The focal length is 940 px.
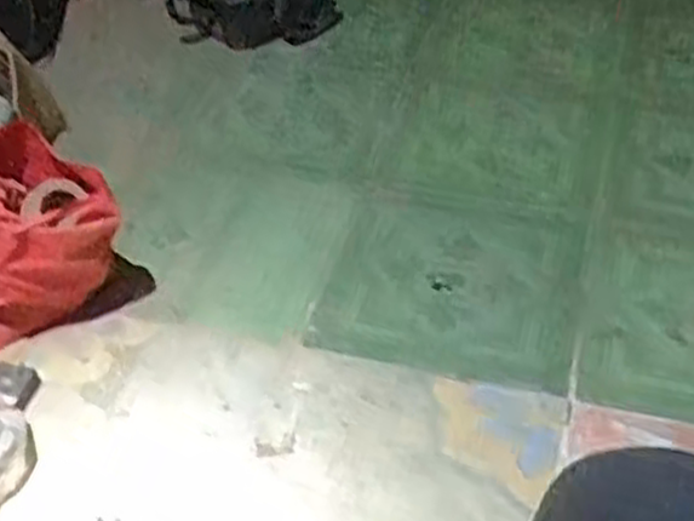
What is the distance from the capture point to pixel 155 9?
197.3 cm

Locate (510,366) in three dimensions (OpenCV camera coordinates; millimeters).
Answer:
(234, 152, 1363)

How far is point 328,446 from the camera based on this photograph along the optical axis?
1241mm

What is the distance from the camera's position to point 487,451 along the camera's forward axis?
1225mm

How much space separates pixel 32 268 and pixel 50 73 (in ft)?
2.206

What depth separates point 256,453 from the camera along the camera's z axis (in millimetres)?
1235

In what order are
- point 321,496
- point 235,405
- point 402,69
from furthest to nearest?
point 402,69, point 235,405, point 321,496

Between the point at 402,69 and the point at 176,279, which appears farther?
the point at 402,69

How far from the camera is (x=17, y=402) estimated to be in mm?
1283

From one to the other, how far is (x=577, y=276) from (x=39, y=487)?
81.1 centimetres

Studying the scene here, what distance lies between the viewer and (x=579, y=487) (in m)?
0.508

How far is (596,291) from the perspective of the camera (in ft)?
4.588

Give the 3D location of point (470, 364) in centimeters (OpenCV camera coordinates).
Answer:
(17.8, 14.9, 137.0)

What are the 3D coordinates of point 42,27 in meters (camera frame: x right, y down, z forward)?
(-0.599, -0.460, 1.830)

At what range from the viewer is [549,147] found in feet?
5.857

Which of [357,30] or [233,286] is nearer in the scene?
[233,286]

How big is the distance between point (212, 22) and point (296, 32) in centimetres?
21.3

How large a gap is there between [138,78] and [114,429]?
0.846 metres

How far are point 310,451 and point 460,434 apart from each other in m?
0.197

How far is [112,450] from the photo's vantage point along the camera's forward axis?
1266 millimetres

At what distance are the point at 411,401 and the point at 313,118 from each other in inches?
29.13

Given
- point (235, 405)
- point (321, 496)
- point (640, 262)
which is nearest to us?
point (321, 496)

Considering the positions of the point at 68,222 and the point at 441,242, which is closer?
the point at 68,222
